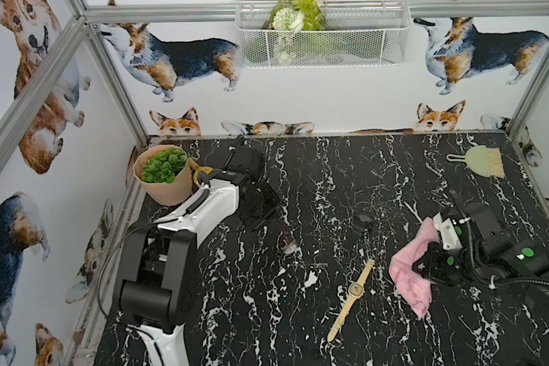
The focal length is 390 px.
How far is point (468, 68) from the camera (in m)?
1.11
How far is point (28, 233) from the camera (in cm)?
75.2
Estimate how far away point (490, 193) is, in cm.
109.9
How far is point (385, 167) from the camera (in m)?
1.16
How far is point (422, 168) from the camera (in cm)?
115.9
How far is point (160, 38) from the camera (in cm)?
102.1
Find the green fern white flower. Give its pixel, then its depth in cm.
(303, 12), 83.4 cm
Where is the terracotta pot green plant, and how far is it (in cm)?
(164, 170), 96.8 cm
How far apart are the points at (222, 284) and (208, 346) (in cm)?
13.9
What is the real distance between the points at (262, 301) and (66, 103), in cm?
63.4
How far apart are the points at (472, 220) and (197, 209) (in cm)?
42.8
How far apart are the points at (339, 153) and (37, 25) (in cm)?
79.7
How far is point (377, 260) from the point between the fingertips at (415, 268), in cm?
17.3
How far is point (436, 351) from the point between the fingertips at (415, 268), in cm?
19.5
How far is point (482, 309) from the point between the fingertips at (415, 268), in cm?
22.3
